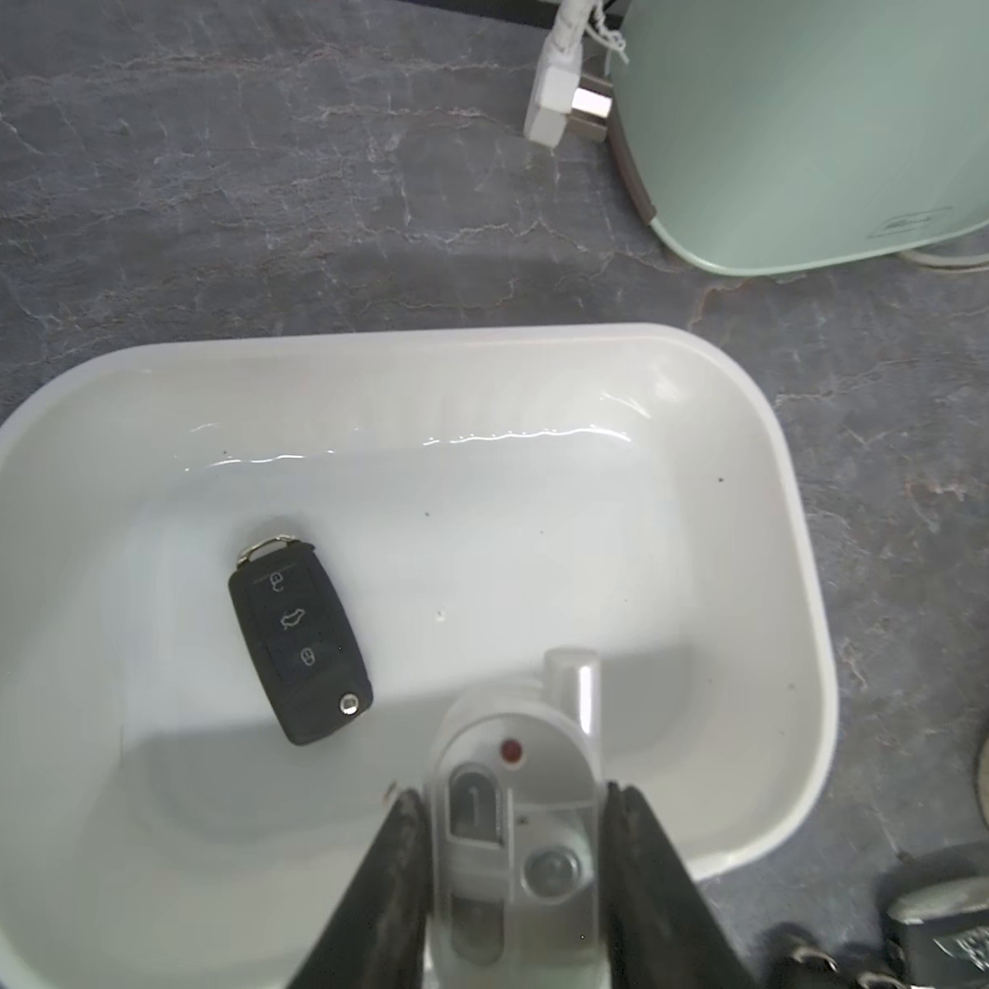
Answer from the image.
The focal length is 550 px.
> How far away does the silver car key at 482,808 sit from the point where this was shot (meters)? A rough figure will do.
0.09 meters
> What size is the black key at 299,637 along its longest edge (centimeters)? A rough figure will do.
7 centimeters
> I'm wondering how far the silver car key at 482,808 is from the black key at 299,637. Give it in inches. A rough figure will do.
5 inches
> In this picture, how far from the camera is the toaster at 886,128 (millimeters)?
193 millimeters
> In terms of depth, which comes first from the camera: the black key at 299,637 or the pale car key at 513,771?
the pale car key
